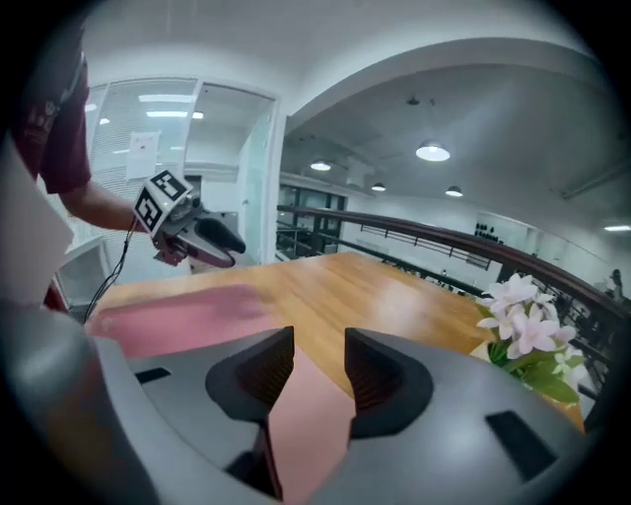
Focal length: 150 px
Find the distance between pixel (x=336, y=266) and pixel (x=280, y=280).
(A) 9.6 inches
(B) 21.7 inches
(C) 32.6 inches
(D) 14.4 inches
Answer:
(A)
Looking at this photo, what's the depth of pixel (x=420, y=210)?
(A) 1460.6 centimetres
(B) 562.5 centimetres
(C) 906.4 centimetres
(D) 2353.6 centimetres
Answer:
(B)
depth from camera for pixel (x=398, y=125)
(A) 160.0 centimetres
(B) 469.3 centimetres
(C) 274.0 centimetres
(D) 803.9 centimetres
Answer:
(C)
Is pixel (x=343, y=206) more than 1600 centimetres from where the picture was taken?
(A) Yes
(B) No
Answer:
(B)
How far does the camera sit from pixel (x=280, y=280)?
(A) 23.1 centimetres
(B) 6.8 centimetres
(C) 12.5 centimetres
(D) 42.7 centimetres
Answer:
(D)
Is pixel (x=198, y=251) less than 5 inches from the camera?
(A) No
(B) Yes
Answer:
(A)
